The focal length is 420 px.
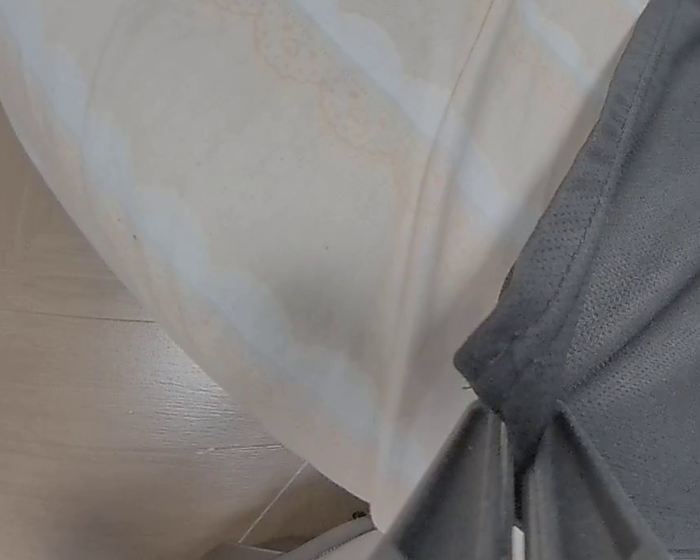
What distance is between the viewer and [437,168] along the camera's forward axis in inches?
4.68

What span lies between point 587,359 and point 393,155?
0.084m

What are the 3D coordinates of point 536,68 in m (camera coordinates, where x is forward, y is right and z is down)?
(0.131, 0.065, -0.077)

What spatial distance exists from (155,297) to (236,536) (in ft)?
1.545

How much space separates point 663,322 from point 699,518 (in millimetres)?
80

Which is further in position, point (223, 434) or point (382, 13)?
point (223, 434)

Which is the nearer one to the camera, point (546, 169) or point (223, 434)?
point (546, 169)

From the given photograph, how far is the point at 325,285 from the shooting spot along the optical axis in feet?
0.371

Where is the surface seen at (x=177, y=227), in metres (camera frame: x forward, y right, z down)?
(0.113, -0.045, -0.012)

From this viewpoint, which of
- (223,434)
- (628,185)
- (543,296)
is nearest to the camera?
(543,296)

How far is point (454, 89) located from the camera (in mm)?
122

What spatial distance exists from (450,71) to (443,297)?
7.2 cm

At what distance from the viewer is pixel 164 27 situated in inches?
4.30

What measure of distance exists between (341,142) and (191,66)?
0.047 m

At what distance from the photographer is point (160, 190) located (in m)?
0.111

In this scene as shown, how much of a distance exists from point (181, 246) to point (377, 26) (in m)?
0.086

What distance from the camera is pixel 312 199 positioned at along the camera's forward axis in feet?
0.372

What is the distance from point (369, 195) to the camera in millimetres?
116

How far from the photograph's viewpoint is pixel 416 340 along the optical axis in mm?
114

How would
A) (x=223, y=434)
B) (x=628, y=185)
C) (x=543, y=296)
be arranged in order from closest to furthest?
1. (x=543, y=296)
2. (x=628, y=185)
3. (x=223, y=434)

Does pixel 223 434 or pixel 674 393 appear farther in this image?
pixel 223 434

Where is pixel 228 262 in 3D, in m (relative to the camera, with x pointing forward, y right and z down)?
(0.113, -0.031, -0.004)

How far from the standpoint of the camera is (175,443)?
19.22 inches
